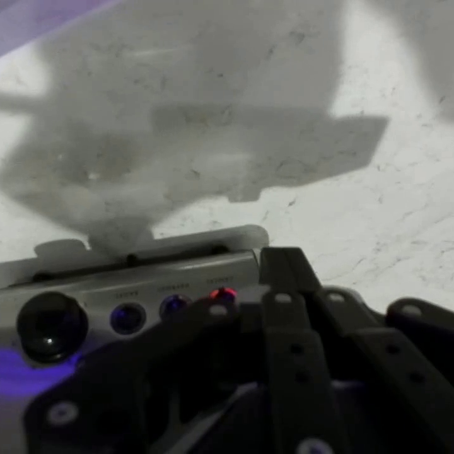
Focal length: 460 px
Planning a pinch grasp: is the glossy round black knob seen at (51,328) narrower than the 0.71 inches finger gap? no
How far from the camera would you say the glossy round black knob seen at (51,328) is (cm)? 19.4 centimeters
